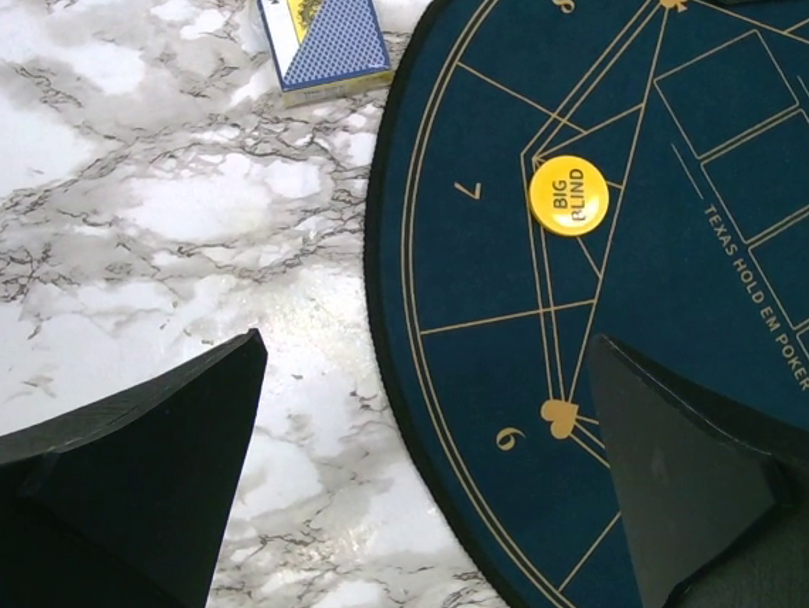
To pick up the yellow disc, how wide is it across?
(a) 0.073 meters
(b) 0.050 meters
(b)
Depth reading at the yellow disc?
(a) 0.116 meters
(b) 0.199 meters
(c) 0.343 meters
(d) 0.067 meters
(c)
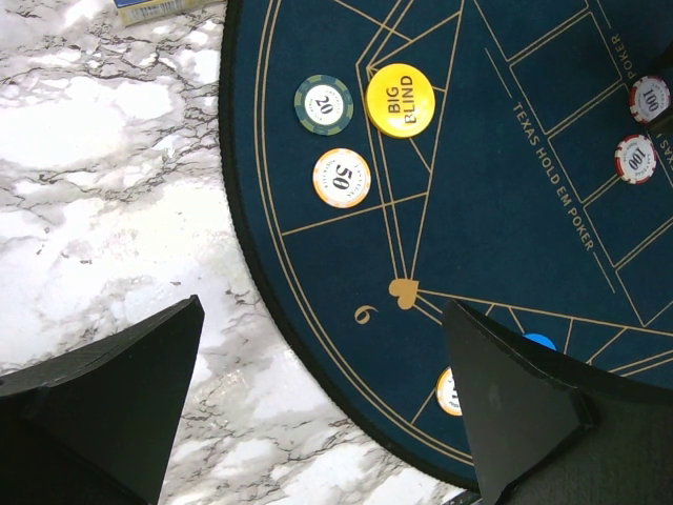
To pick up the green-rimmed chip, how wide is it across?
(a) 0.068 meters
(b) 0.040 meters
(b)
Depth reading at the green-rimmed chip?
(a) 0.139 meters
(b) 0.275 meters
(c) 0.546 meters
(b)
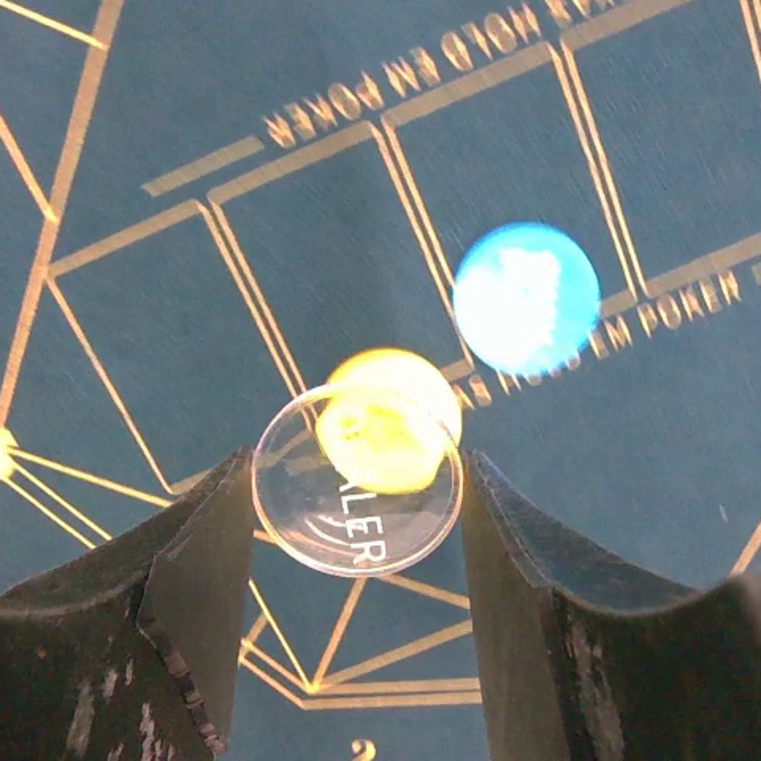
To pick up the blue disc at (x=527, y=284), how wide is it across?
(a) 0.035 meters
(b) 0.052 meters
(b)
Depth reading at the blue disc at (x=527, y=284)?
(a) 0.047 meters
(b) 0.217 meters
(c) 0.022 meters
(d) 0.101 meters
(b)
